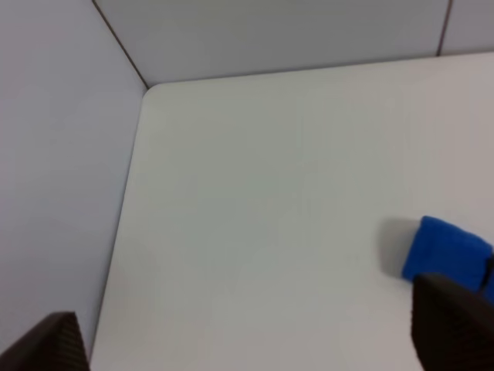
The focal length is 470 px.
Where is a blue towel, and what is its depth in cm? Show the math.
Position in the image: (443, 249)
Opposite edges: (412, 245), (485, 273)
Size in the image = √((485 - 412)² + (273 - 245)²) = 78 px
Real size ≈ 6.8 cm
Distance = focal length × real size / size in the image = 470 × 6.8 / 78 = 41.0 cm
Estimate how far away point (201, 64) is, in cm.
63.9
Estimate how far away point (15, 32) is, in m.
0.426
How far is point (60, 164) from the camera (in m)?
0.482
